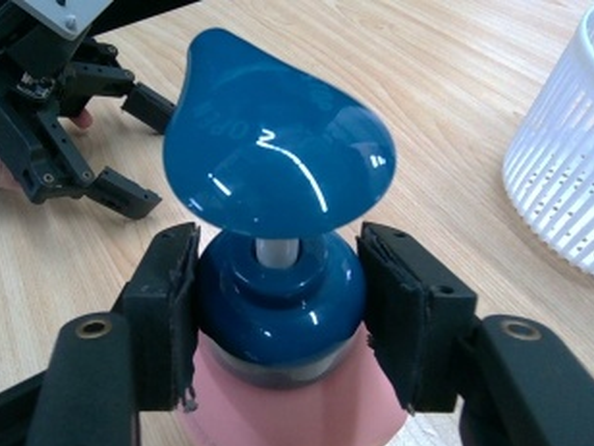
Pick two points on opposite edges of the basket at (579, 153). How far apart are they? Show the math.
Physical size ≈ 11.6 cm
Edge pixels: (577, 29), (577, 265)
Apparent size = 265 - 29 = 236 px
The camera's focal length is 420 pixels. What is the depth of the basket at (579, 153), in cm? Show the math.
Depth = focal length × physical size / apparent size = 420 × 11.6 / 236 = 20.6 cm
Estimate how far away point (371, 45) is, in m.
0.38
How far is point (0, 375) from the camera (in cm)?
21.4
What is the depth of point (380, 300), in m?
0.09
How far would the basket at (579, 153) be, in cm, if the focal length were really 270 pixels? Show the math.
Depth = focal length × physical size / apparent size = 270 × 11.6 / 236 = 13.3 cm
